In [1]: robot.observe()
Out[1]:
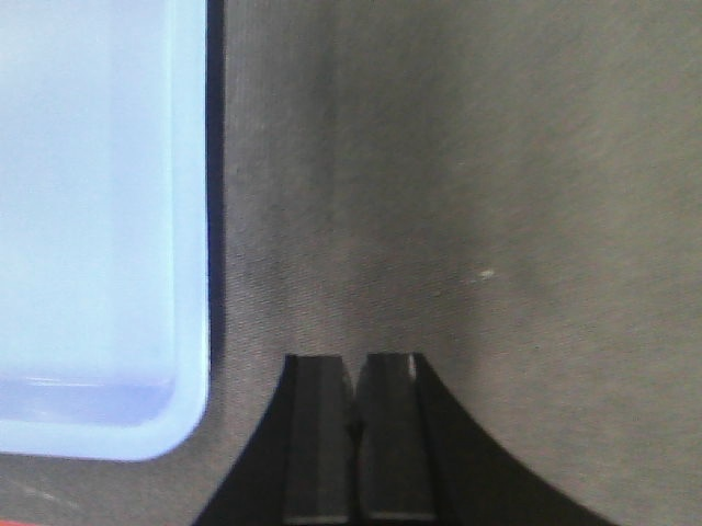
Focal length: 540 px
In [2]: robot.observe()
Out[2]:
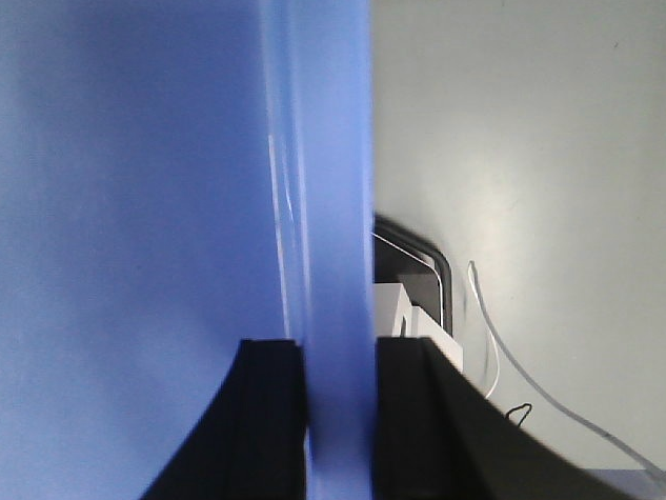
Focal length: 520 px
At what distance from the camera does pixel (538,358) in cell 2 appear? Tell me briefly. Pixel (538,358) in cell 2 sits 1.050 m from the camera.
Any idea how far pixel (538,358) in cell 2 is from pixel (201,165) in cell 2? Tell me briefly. The real-world distance between pixel (538,358) in cell 2 and pixel (201,165) in cell 2 is approximately 1.028 m.
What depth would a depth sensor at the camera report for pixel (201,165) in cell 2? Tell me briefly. Pixel (201,165) in cell 2 appears at a camera distance of 0.156 m.
